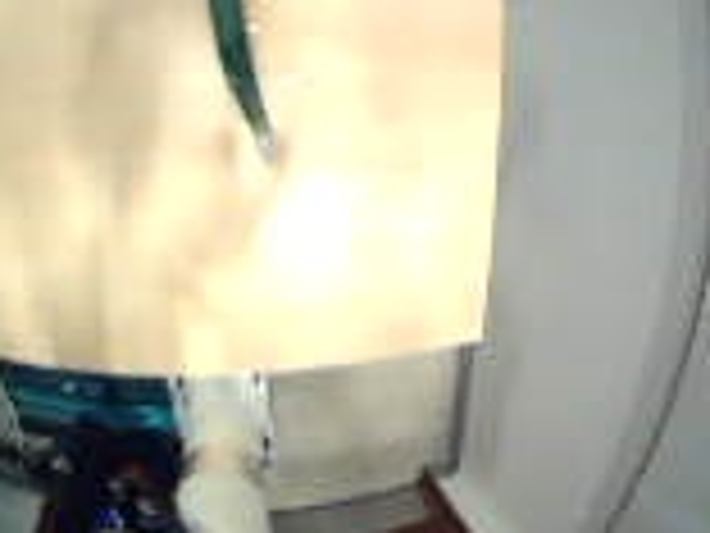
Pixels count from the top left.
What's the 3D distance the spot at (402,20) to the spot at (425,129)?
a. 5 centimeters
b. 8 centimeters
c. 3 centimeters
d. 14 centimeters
d
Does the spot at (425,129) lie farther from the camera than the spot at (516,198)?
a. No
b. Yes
a
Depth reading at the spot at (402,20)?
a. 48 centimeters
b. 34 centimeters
b
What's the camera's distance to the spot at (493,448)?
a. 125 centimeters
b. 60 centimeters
a
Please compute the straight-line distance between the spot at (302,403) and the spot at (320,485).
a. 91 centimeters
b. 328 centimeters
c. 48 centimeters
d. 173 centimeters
c
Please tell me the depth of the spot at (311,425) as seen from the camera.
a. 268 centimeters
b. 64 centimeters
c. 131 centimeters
c
